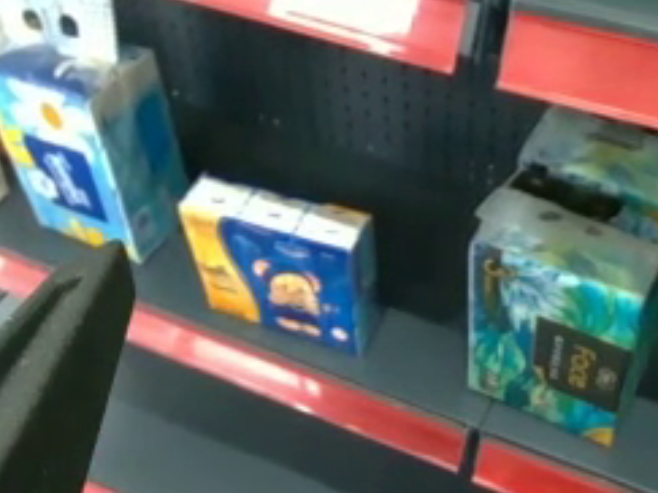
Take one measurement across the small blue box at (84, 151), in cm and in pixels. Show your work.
Physical size: about 15.1 cm
Edge pixels: (17, 170), (172, 128)
Apparent size = sqrt((172 - 17)^2 + (170 - 128)^2) = 161 px
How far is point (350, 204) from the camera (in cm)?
90.8
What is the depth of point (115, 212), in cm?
81.2
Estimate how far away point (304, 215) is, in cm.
70.8
